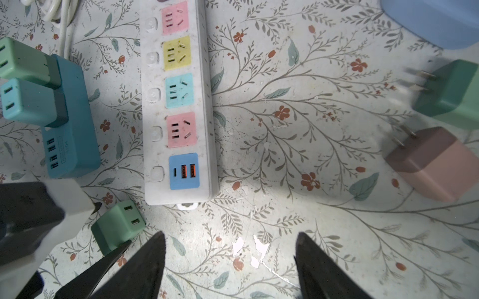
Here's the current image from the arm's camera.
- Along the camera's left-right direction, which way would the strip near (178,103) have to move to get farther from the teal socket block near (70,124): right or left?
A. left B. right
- B. right
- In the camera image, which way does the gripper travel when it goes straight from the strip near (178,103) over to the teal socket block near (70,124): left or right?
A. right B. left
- B. left
